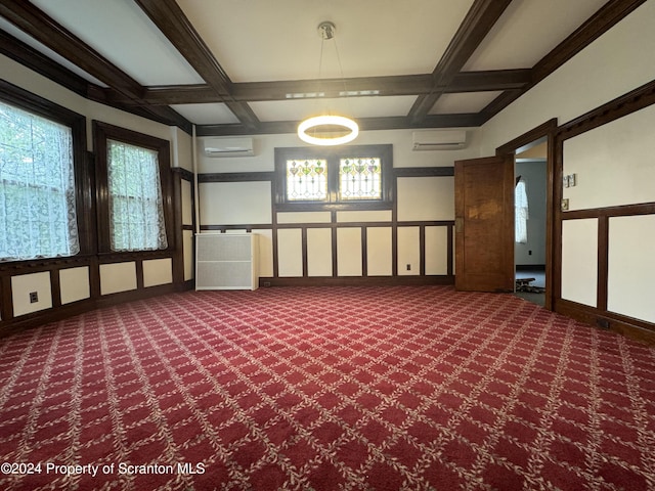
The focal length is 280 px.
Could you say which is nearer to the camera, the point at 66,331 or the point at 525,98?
the point at 66,331

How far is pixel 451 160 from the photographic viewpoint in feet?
17.6

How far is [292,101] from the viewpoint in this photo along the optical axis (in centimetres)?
451

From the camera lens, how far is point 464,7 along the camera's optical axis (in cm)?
264

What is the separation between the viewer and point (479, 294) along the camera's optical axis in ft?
15.1

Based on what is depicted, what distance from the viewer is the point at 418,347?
2.46 metres

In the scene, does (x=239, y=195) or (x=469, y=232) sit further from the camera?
(x=239, y=195)

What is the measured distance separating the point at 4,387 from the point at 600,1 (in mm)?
5711

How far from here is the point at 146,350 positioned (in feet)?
8.22

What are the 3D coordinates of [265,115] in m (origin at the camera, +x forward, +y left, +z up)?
(5.04, 1.11, 2.34)

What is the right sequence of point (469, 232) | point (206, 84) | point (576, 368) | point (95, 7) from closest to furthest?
point (576, 368) < point (95, 7) < point (206, 84) < point (469, 232)

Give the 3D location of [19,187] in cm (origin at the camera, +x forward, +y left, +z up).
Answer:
(304, 333, 63)

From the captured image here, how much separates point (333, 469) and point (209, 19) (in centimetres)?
373

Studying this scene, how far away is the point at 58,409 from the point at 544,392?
293 cm

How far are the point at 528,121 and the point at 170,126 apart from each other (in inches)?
226

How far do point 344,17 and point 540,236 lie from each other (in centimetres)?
748

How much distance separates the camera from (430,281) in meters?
5.39

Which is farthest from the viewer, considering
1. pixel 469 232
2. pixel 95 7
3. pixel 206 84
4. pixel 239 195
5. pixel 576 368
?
pixel 239 195

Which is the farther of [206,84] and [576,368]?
[206,84]

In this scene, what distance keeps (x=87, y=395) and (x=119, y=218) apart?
128 inches

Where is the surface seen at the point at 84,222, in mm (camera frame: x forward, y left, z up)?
(3797, 3289, 312)

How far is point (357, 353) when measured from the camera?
235cm

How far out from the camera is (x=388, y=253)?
546cm
